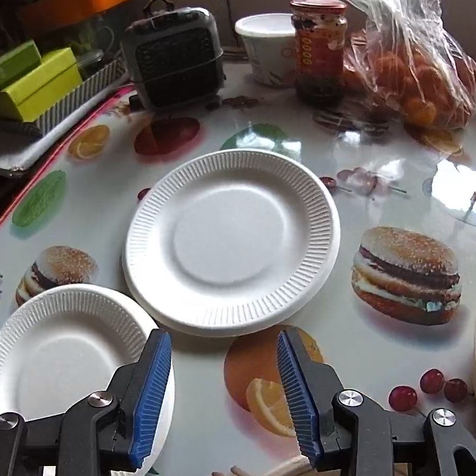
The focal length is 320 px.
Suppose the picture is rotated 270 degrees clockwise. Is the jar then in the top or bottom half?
top

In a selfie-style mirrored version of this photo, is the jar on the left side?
yes

